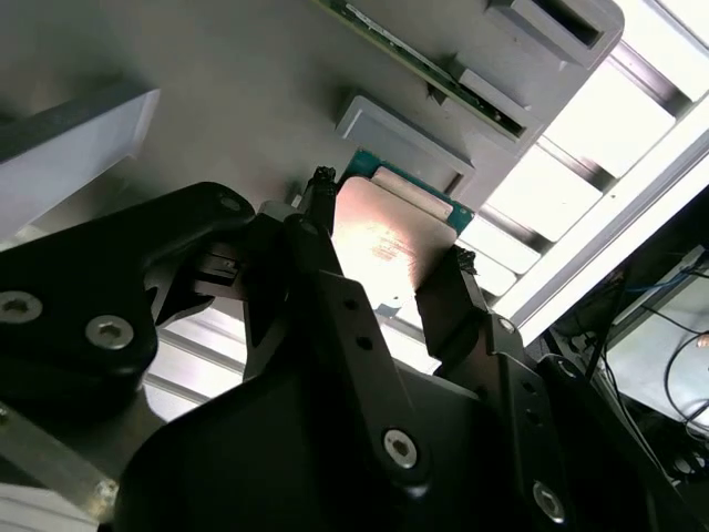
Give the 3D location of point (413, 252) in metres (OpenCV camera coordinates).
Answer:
(0.020, -0.004, 0.147)

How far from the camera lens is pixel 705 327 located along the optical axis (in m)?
1.147

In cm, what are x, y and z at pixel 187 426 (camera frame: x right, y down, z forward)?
(-2.3, 2.2, 6.0)

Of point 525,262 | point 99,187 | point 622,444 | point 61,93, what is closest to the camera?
point 622,444

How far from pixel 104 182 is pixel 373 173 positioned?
0.438 ft

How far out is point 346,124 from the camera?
0.168 m

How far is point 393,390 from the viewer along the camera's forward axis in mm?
72

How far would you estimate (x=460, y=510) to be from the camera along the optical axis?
63 millimetres

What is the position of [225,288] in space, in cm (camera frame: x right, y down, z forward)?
(-3.0, 0.6, 10.6)

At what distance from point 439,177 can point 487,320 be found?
8.0 centimetres

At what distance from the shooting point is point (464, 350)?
12.2 cm

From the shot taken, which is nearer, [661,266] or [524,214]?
[524,214]

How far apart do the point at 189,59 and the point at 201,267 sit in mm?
107

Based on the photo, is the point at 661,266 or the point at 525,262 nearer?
the point at 525,262

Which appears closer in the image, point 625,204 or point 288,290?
point 288,290

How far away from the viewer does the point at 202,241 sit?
96 mm

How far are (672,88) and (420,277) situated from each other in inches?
5.27

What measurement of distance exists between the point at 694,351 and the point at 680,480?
750mm

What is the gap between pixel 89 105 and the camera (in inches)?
5.59

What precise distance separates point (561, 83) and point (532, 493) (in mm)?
156

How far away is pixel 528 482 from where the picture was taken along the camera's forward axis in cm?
6.7

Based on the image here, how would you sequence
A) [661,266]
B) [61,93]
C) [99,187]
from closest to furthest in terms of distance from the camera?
[61,93] < [99,187] < [661,266]

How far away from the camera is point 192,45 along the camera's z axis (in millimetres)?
165
